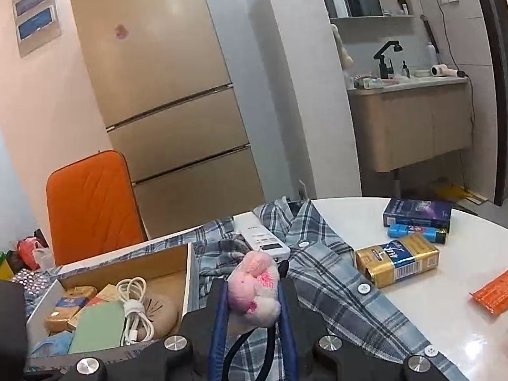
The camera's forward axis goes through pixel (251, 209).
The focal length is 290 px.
Please state where the plush toy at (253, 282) is relative to the camera as three numbers (x, y, z) in m, using axes x right, y down, z forward.
[0.001, 0.029, 0.117]

Hey, could you tell me where the white remote sits relative to the gripper camera? Give me x, y, z in m, with the axes defined as x right, y down, z forward.
[0.009, 0.035, 0.399]

